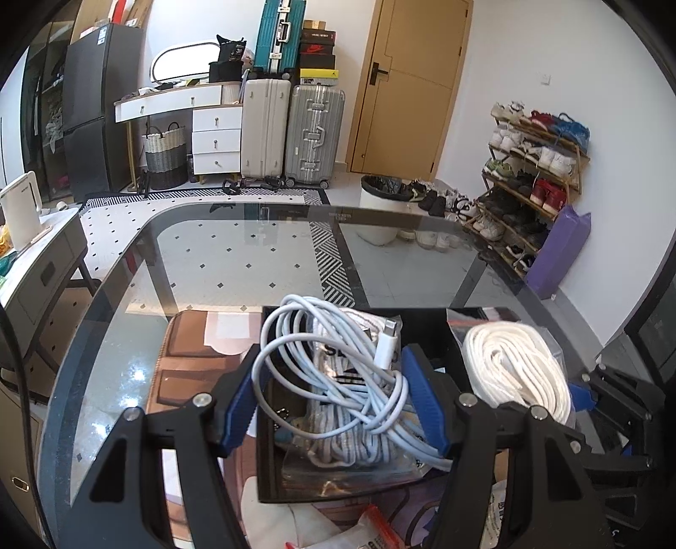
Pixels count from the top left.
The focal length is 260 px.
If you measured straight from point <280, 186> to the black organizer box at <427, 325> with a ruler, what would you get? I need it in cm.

171.5 cm.

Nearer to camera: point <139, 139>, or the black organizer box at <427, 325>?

The black organizer box at <427, 325>.

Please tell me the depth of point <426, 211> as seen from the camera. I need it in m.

1.755 m.

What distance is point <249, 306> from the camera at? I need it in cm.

26.3 cm.

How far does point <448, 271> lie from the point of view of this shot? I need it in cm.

39.1 cm.

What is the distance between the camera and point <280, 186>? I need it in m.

1.692 m.

